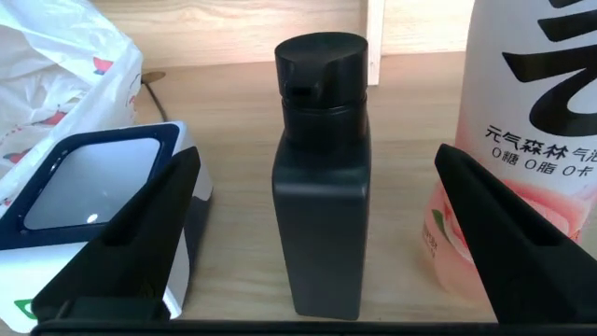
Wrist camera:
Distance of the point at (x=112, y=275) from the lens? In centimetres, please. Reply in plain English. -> I'd say 6.7cm.
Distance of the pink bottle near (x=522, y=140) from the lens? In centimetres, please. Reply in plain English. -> I'd say 10.0cm.
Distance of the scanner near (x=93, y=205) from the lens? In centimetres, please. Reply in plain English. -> I'd say 17.1cm.
